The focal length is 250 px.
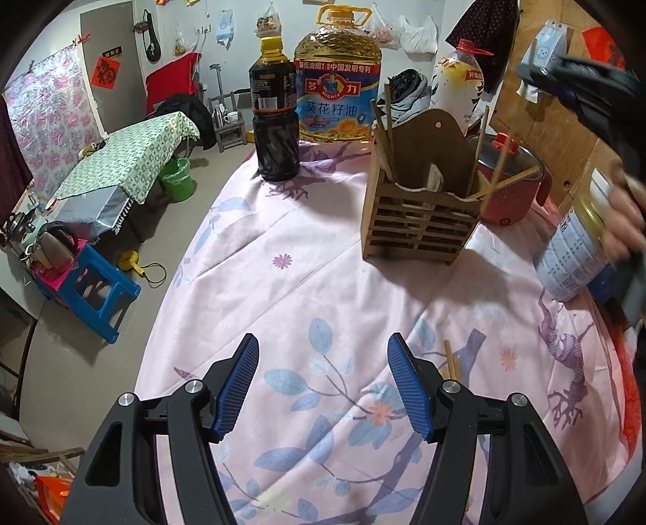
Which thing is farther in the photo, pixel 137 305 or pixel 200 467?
pixel 137 305

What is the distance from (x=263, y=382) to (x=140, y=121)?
9.498 feet

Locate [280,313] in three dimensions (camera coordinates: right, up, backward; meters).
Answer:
(-0.052, -0.045, -0.289)

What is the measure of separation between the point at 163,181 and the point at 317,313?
1674 millimetres

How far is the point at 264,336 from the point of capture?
0.27m

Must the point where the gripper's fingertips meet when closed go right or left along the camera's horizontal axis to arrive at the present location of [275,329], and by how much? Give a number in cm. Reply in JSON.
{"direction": "left", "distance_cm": 5.6}

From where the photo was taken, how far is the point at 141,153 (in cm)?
102.9

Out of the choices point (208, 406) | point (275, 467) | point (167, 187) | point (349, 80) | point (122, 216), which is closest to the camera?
point (208, 406)

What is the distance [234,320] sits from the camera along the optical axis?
0.915ft

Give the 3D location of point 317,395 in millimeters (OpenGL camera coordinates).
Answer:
(-8, -125, -237)

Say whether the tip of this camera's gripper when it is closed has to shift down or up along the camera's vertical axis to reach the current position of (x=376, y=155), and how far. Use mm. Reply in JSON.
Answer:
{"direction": "up", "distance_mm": 165}

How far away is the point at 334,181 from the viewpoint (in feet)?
1.40

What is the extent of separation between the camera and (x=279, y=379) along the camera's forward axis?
9.67 inches

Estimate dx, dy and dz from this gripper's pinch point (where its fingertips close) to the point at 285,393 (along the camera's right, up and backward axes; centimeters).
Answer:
(-4.1, -8.9, -10.6)

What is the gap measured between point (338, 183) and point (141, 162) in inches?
53.21

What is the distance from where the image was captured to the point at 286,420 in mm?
221

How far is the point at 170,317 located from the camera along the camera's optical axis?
0.889ft

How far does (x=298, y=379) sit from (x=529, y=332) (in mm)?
343

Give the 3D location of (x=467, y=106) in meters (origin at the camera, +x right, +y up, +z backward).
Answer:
(0.281, 0.332, -0.344)

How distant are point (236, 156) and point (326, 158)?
1.79 meters

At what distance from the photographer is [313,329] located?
279mm

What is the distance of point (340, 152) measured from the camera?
17.94 inches

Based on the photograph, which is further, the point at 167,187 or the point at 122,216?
the point at 167,187

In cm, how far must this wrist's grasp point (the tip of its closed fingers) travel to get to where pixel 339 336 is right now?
15.1

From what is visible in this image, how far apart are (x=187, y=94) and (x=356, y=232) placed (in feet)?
7.79

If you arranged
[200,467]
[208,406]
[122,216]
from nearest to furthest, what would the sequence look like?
[200,467], [208,406], [122,216]

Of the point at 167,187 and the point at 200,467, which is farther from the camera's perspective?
the point at 167,187
